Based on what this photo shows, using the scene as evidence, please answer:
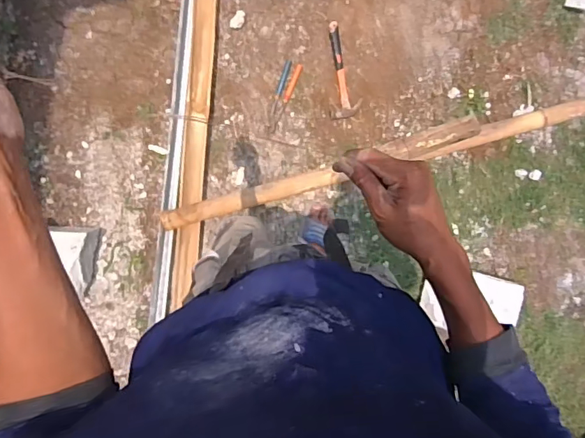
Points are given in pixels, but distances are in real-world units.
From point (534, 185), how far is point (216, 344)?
4.619ft

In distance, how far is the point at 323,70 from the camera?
4.694 ft

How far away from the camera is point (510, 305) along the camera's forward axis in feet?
4.630

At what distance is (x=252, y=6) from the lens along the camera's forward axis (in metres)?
1.420

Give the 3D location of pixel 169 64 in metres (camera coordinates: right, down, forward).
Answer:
(-0.352, -0.451, 1.447)

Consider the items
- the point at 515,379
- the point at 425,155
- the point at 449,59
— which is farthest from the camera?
the point at 449,59

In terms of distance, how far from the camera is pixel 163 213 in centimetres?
141.5

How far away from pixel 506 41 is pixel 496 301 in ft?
2.699

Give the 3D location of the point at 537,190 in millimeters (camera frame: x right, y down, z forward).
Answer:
(801, -91, 1510)

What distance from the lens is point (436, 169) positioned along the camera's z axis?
5.074ft

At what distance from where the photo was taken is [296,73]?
143.2 centimetres

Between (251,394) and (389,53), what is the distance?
53.07 inches

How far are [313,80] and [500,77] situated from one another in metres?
0.605

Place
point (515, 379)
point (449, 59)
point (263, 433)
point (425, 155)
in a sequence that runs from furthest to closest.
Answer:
1. point (449, 59)
2. point (425, 155)
3. point (515, 379)
4. point (263, 433)

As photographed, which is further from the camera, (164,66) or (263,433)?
(164,66)

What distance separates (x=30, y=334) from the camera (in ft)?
1.336

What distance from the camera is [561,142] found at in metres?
1.492

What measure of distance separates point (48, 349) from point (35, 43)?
1270 mm

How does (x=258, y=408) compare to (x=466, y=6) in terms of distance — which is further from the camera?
(x=466, y=6)

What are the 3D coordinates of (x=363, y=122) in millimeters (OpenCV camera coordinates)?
(226, -304, 1508)

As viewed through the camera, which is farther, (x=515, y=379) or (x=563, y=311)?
(x=563, y=311)

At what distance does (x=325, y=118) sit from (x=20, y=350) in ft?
3.862

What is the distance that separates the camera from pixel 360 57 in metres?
1.450
